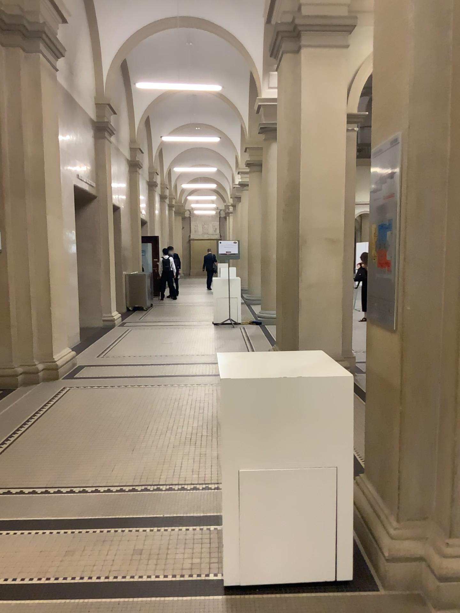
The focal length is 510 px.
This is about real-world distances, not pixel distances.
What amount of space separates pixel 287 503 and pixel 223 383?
61 cm

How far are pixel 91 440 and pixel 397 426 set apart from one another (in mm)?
2613

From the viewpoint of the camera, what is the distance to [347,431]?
2.29m

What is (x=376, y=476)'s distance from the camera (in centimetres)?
261

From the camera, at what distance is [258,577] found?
2.33m

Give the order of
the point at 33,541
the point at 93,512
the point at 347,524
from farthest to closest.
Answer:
the point at 93,512
the point at 33,541
the point at 347,524

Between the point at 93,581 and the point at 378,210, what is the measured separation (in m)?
2.25

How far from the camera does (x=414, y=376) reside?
234cm

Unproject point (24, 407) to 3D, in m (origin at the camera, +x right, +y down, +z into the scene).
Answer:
(-1.98, 1.03, 4.90)

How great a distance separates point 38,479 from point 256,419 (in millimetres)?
1985

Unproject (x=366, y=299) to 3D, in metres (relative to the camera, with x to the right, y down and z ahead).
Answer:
(0.72, 0.00, 2.67)

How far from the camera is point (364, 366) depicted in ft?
9.01

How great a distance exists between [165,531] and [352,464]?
1.12m

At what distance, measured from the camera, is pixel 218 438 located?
235 centimetres

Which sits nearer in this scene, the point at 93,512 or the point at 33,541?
the point at 33,541

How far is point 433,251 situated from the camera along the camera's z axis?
2.22m

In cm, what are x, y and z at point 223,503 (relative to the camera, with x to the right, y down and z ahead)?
(-3, 92, 230)

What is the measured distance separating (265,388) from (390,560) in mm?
994

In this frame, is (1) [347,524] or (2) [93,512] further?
(2) [93,512]

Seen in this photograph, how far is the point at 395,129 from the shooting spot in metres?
2.39

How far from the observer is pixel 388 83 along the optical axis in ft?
7.83

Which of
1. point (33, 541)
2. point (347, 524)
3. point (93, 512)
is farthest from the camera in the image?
point (93, 512)
